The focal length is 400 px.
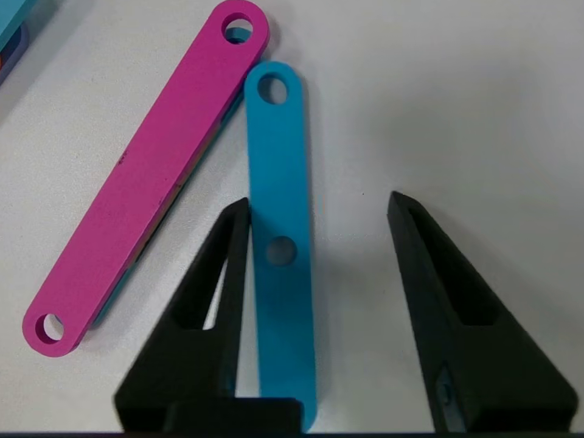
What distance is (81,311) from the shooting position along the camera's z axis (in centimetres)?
12.5

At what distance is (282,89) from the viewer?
5.13 inches

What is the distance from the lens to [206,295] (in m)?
0.109

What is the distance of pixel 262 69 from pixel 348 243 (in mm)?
61

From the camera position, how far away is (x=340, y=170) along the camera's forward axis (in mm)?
130

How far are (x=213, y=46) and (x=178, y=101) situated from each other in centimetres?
2.0

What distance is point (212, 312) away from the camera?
131mm

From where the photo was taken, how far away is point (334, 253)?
0.427 ft

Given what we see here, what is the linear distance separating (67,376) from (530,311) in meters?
0.157

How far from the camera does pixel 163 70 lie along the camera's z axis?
0.439ft

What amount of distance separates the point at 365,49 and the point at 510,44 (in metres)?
0.046

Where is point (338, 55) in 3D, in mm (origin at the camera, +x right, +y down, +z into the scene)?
(15, -54, 131)

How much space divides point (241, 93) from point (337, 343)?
0.089 m

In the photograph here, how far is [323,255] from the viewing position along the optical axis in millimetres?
130

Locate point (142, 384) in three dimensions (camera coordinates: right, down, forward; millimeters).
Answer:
(-30, 34, 79)

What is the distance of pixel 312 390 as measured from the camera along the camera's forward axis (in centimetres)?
12.9

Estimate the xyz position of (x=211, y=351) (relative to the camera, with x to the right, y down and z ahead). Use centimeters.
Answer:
(-1.8, 2.9, 8.6)

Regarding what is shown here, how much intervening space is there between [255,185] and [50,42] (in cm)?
8.9
